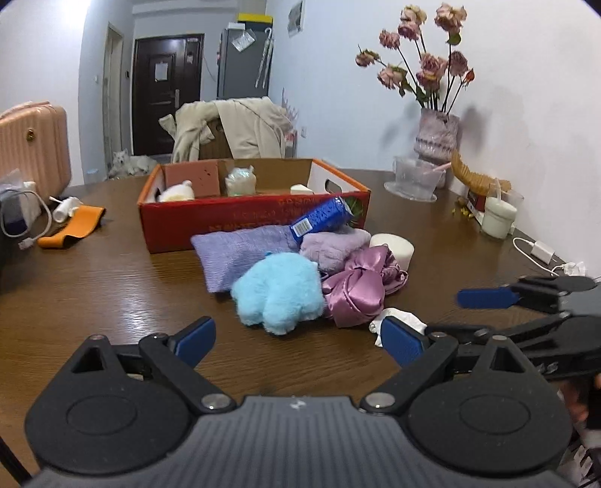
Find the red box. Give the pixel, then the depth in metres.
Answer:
[210,222], 0.344 metres

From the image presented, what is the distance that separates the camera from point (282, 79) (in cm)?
227.9

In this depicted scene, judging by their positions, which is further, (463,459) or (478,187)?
(478,187)

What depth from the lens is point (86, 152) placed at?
2.100 m

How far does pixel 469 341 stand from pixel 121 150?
452.0cm

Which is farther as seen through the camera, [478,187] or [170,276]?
[478,187]

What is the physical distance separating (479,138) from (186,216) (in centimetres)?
80.1

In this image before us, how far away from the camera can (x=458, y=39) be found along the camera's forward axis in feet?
1.441

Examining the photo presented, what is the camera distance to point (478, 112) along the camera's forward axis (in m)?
0.635

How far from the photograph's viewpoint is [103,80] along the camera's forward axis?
2.362 meters

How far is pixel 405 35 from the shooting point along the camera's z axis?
0.535 m

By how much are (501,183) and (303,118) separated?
1.671 m

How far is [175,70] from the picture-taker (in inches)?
137.07

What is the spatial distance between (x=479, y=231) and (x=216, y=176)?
0.554 metres

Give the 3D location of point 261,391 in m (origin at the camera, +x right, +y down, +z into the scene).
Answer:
(-0.029, 0.106, 0.192)

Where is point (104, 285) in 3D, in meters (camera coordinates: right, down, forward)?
(-0.230, 0.040, 0.271)

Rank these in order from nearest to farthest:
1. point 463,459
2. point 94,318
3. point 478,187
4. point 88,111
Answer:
point 463,459, point 94,318, point 478,187, point 88,111

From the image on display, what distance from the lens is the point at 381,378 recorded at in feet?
0.686
